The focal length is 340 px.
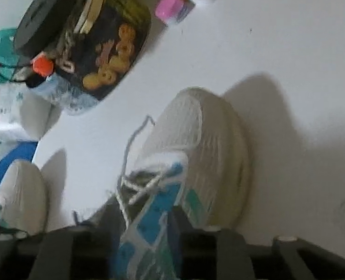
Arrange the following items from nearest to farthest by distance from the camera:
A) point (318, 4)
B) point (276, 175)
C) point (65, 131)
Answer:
point (276, 175)
point (318, 4)
point (65, 131)

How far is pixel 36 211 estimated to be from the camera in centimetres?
45.5

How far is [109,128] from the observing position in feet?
1.510

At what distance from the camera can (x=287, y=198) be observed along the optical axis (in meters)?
0.251

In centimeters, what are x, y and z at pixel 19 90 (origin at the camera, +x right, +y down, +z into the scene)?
(-28.0, -9.2, 59.0)

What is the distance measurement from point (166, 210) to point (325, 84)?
0.169m

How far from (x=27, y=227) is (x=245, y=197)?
1.037ft

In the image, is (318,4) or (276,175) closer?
(276,175)

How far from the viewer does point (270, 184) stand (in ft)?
0.878

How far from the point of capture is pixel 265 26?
1.134ft

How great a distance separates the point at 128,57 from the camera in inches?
19.11

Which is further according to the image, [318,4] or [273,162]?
[318,4]

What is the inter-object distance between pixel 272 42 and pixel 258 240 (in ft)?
0.634

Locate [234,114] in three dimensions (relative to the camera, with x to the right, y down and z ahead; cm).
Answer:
(5.4, -2.2, 29.8)

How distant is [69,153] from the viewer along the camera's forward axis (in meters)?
0.506

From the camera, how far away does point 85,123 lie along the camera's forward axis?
20.30 inches

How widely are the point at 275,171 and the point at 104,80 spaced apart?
301mm
